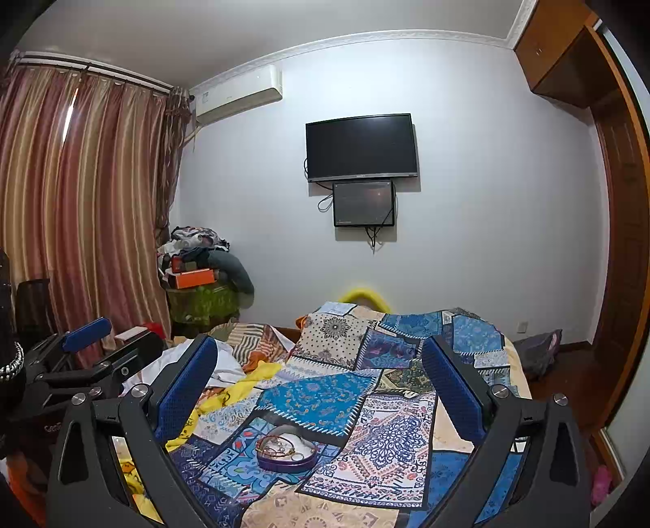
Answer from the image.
Question: please estimate depth for the spot at (380, 442)
Report lengths in feet. Number only.
Answer: 1.1

Question: i need the depth for the spot at (299, 286)
Report lengths in feet. Number only.
Answer: 6.1

Question: What's the length of the vector from the spot at (214, 413) to the spot at (279, 275)? Report lengths in feet. Number only.
Answer: 4.8

Question: In this picture, how far from the camera is the spot at (455, 347)? Report lengths in feet. Number only.
Answer: 2.5

